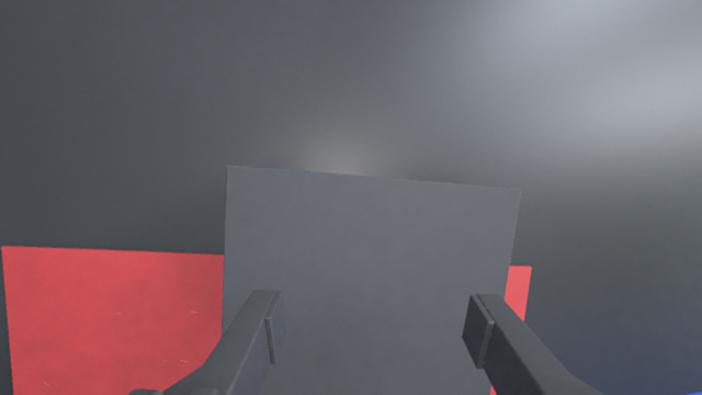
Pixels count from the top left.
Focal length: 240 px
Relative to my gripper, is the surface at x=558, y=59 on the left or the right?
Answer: Right
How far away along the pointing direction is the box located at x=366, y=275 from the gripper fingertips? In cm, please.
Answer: Roughly 3.0 cm
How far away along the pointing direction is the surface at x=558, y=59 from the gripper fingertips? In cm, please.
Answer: Roughly 12.5 cm
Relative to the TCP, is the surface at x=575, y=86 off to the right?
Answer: Yes
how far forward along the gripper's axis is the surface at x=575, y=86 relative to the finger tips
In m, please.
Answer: Roughly 0.122 m
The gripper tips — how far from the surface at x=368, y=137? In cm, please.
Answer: Roughly 11.8 cm
